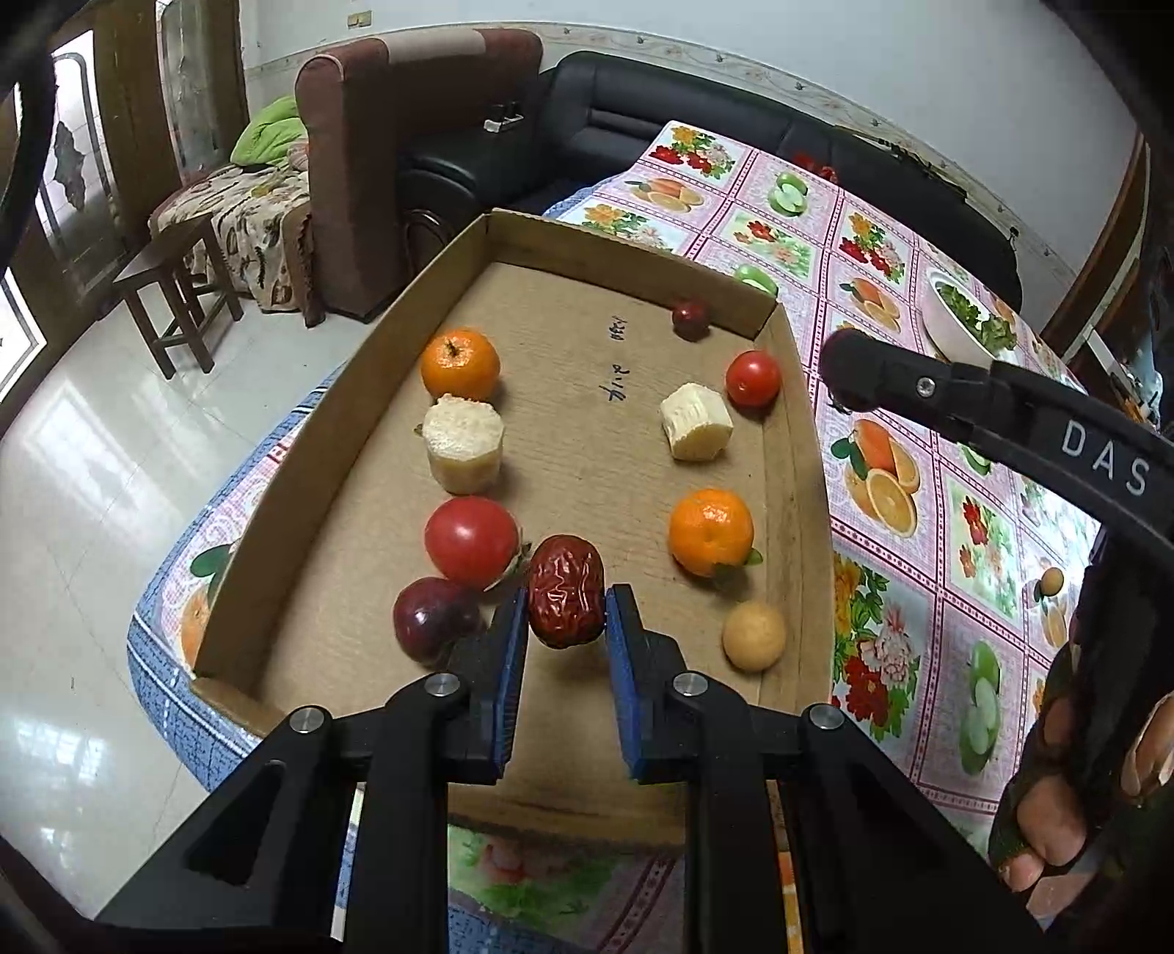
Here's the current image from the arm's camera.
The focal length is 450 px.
1. With the shallow cardboard tray @ (299,624) as the goal, is the required motion of the wrinkled red date to the left or to the right in the image? Answer in JSON.
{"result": "left"}
2. Is the wrinkled red date too wide to fit between the fingers when they open to 0.048 meters? Answer in JSON.
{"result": false}
